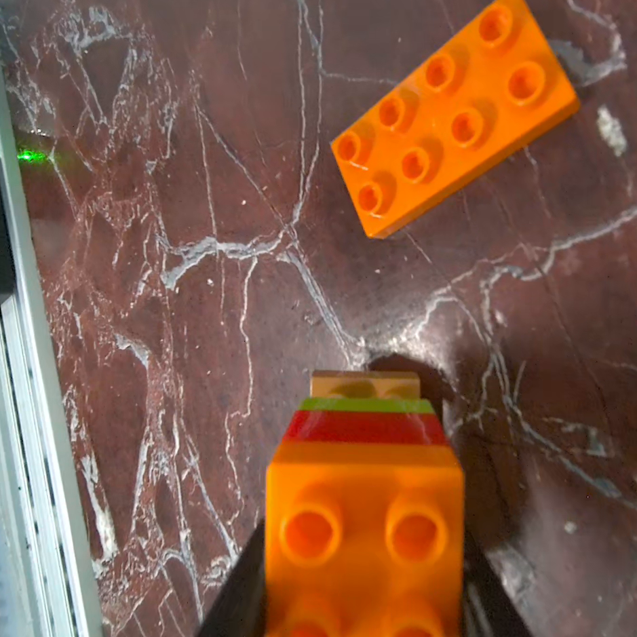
<question>Measure the width of the orange brick @ column 488, row 92 from the image. I need it in cm. Just the number.</question>
<answer>3.1</answer>
